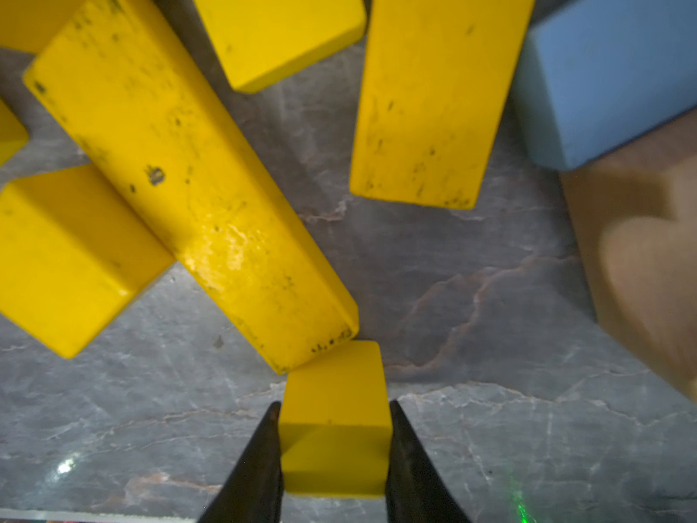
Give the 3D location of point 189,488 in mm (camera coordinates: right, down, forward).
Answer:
(-75, 99, 135)

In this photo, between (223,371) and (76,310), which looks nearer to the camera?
(76,310)

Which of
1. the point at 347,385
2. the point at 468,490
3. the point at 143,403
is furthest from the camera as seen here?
the point at 468,490

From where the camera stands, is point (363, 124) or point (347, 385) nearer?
point (363, 124)

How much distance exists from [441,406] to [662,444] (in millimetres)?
90

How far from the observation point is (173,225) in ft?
0.229

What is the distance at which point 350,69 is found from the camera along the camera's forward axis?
70mm

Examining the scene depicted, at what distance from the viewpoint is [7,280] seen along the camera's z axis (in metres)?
0.058

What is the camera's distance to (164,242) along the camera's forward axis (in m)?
0.072

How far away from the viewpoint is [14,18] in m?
0.046

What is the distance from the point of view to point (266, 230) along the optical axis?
0.071m

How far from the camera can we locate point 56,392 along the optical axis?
0.365 ft

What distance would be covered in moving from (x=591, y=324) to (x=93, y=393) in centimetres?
18.4

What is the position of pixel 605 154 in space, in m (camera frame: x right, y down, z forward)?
(0.056, -0.022, 0.067)

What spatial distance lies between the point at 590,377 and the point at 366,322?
0.083 metres

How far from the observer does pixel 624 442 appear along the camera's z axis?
125mm

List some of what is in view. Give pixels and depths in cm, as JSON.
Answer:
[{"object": "blue block", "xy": [634, 68], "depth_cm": 6.0}, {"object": "long yellow bar", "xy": [189, 181], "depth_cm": 6.6}, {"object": "tan arch", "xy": [671, 253], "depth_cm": 8.0}, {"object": "small yellow cube", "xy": [333, 380], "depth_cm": 9.0}]

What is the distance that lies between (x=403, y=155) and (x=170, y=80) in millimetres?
51
